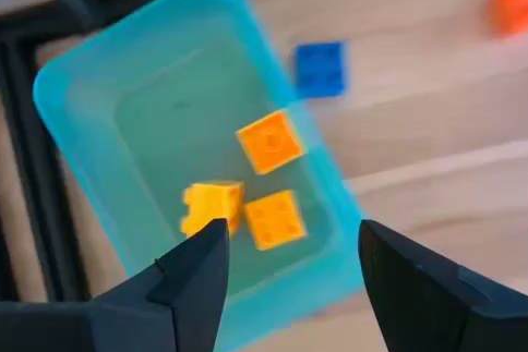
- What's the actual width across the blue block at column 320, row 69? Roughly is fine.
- 3 cm
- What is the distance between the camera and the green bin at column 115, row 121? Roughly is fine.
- 25 cm
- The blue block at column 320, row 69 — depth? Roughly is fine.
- 22 cm
